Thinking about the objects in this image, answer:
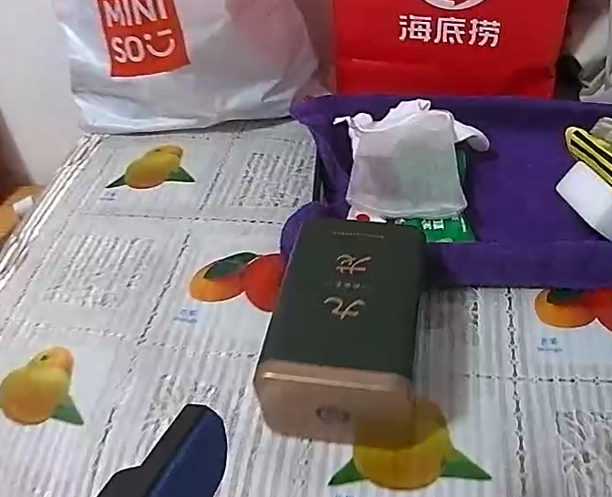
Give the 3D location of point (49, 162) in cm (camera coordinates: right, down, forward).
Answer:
(-41.2, -13.3, 81.7)

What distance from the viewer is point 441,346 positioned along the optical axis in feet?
1.134

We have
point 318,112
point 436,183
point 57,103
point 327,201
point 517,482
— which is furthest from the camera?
point 57,103

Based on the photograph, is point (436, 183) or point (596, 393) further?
point (436, 183)

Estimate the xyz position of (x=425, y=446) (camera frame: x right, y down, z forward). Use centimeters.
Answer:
(6.4, 11.1, 29.6)

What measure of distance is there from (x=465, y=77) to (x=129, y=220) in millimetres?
342

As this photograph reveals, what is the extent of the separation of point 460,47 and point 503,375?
0.327m

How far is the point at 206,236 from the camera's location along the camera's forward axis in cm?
43.7

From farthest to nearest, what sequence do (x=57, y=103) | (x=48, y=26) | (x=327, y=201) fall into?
(x=57, y=103) → (x=48, y=26) → (x=327, y=201)

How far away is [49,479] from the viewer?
0.296m

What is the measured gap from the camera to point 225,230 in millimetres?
441

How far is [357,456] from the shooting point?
0.972 feet

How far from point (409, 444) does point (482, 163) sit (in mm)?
276

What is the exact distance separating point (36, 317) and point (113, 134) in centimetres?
24.5

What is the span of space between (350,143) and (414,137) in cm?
5.6

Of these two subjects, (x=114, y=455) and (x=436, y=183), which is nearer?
(x=114, y=455)

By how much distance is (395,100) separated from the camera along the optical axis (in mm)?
504

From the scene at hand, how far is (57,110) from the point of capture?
0.752 meters

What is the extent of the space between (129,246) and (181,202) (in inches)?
2.42

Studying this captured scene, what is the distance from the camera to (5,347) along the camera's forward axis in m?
0.370

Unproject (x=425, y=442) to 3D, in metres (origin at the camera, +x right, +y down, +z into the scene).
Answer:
(0.064, 0.110, 0.298)

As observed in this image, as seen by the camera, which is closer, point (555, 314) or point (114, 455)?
point (114, 455)

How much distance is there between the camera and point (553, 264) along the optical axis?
0.352 metres
